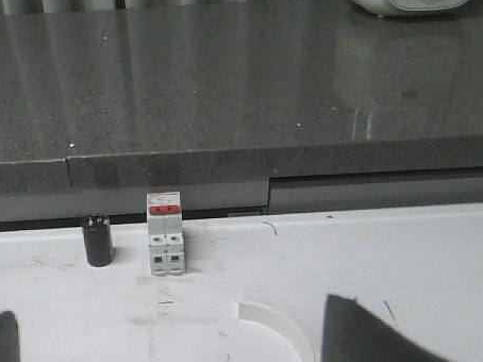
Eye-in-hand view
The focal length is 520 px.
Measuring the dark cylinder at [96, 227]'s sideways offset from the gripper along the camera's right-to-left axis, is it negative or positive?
Positive.

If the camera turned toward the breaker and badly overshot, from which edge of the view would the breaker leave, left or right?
Right.

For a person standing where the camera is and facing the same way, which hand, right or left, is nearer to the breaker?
Left.

